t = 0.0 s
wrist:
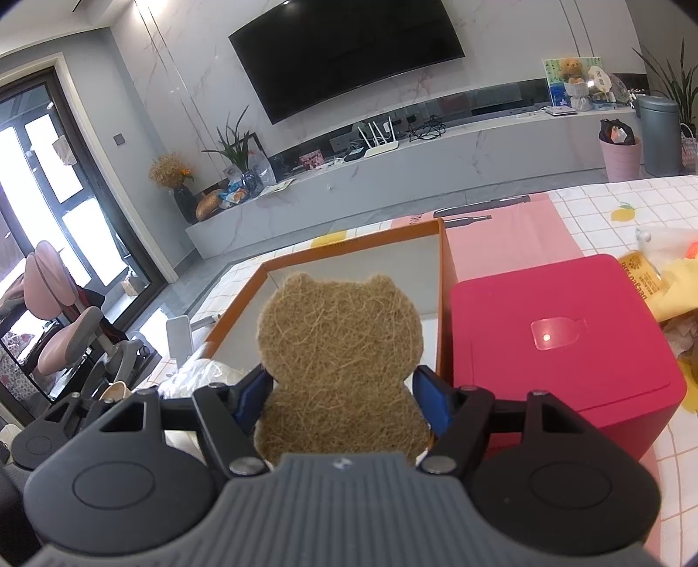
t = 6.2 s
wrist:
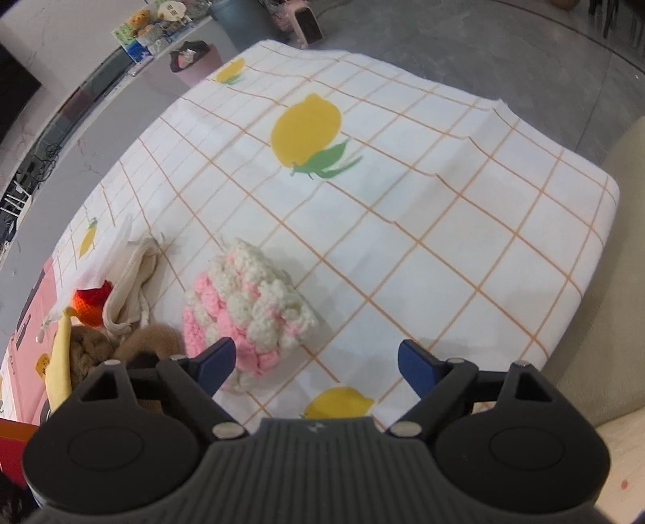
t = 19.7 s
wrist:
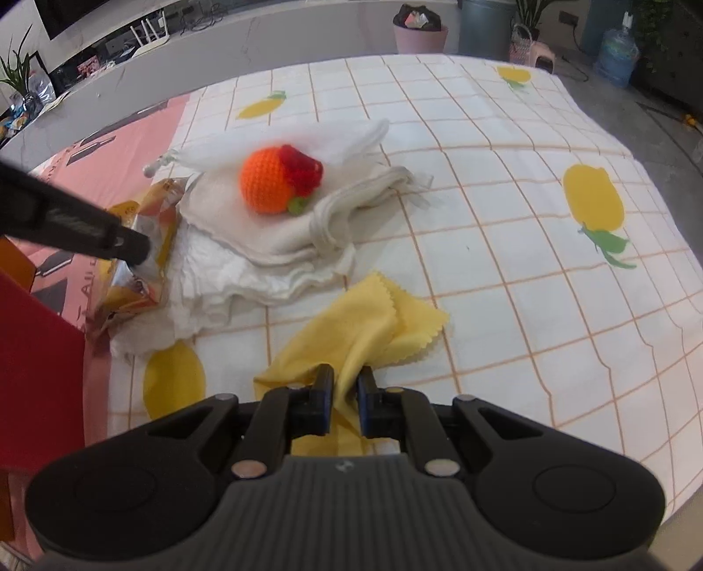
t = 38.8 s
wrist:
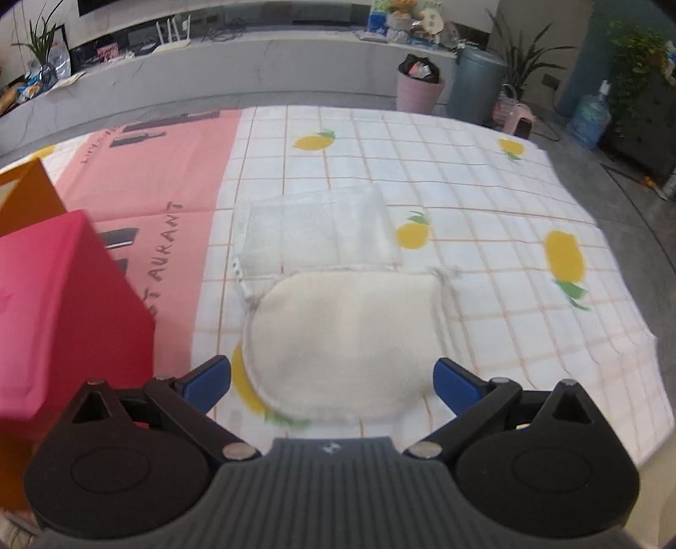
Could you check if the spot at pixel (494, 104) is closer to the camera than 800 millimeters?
No.
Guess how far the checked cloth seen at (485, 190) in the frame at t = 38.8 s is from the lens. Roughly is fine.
I'd estimate 354 millimeters.
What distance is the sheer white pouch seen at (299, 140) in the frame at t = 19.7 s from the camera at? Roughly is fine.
Estimated at 173 millimeters.
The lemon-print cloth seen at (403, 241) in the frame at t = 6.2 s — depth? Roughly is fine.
Roughly 190 millimeters.
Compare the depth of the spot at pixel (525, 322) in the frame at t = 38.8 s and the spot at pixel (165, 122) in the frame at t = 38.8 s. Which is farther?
The farther one is the spot at pixel (165, 122) in the frame at t = 38.8 s.
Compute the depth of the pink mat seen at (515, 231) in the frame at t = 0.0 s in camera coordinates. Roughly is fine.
About 420 millimeters.
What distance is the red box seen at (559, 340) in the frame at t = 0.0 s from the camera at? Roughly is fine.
Looks like 139 millimeters.
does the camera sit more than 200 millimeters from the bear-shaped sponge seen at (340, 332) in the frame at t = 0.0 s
No.
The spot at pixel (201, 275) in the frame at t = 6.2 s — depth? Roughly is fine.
196 millimeters.
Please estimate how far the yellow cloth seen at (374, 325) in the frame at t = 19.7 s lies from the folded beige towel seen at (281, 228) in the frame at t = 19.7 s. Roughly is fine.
I'd say 86 millimeters.
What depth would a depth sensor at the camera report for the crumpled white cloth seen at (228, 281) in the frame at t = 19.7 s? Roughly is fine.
It's 178 millimeters away.
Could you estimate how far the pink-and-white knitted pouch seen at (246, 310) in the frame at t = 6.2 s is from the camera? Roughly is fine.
I'd estimate 166 millimeters.
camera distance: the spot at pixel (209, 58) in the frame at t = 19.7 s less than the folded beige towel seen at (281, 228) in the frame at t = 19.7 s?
No.
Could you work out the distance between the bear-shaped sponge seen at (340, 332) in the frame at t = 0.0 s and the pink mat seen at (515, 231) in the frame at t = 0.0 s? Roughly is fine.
approx 407 millimeters
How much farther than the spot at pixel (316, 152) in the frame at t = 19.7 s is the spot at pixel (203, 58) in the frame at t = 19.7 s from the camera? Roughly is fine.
Looks like 946 millimeters.
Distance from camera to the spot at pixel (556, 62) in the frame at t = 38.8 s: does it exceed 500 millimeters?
Yes.
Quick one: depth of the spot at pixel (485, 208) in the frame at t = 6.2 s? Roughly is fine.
The depth is 179 millimeters.
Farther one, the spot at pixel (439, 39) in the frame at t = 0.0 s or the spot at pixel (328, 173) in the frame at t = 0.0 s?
The spot at pixel (328, 173) in the frame at t = 0.0 s is further away.
